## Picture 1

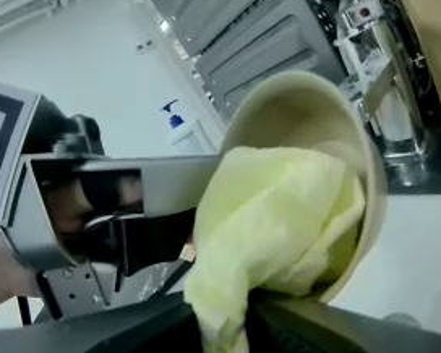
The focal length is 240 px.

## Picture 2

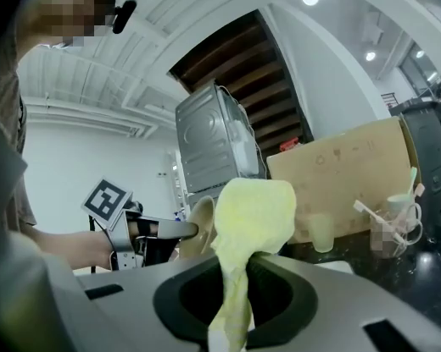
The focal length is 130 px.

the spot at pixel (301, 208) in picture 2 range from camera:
0.4 m
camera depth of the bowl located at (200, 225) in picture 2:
0.2 m
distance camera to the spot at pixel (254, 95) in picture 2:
1.6 m
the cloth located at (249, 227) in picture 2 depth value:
0.1 m
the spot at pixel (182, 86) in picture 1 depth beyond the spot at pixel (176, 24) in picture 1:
1.6 m
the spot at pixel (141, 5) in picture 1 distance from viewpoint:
2.1 m
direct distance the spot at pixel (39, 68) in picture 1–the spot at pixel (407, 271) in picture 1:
2.5 m
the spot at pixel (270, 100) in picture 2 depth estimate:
1.6 m
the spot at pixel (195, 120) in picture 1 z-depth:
0.5 m
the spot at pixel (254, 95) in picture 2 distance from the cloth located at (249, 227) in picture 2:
1.9 m
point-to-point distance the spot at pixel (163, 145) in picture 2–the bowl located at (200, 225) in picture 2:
2.8 m
